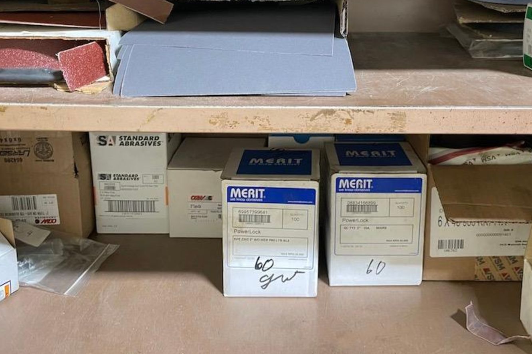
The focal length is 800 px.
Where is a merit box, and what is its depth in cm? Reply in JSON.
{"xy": [271, 222], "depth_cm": 97.9}
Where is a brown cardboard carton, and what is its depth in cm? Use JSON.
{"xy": [495, 212], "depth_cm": 91.4}
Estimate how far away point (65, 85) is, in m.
0.829
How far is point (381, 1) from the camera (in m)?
1.163
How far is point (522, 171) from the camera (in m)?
0.972
